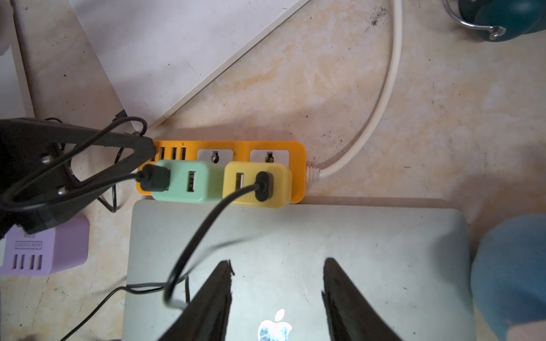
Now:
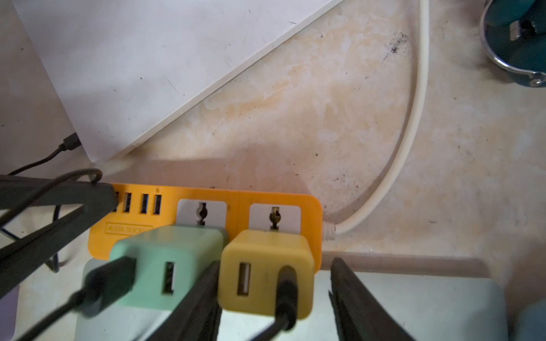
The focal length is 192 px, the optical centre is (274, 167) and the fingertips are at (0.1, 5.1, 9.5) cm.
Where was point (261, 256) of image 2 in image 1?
[251, 168]
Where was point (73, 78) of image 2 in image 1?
[120, 68]
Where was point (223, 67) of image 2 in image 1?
[230, 49]
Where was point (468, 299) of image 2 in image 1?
[434, 226]
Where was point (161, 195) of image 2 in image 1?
[185, 147]
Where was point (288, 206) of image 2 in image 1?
[279, 151]
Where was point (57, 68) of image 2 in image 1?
[109, 62]
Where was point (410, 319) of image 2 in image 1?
[381, 240]
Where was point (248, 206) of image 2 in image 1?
[249, 152]
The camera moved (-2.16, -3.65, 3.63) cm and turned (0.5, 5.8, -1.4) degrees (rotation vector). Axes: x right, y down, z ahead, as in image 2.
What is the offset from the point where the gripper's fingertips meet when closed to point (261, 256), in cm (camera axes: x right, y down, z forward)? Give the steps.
Match in image 1: (251, 168)
Lens distortion: small
With the camera's turn undone = (251, 168) rotated by (-0.5, -5.8, 1.4) degrees = (231, 169)
Disparity in y = 169 − 256 = -87 px
Pixels from centre = 169 − 167 = 2 px
Depth = (focal length × move down − pixels from centre × move ahead) / disparity = (192 × (-3.65) − 2 × 3.63) / (-87) = (-700.8 − 7.26) / (-87) = -708.06 / (-87) = 8.1 cm
Right of the camera ≈ -0.5 cm
Down from the camera ≈ 3.5 cm
Offset = (right, down, depth) − fingertips = (-0.5, 3.5, 8.1) − (0.1, 5.1, 9.5) = (-0.6, -1.6, -1.4) cm
Would closing now pinch that exact spot? no
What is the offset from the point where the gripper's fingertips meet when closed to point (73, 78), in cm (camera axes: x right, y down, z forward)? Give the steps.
Match in image 1: (120, 68)
Lens distortion: small, but non-square pixels can throw off triangulation
Depth by eye ≈ 17.0 cm
Right of the camera ≈ -17.9 cm
Down from the camera ≈ -7.5 cm
Offset = (right, down, depth) − fingertips = (-17.9, -7.5, 17.0) − (0.1, 5.1, 9.5) = (-18.0, -12.6, 7.5) cm
Would closing now pinch that exact spot? no
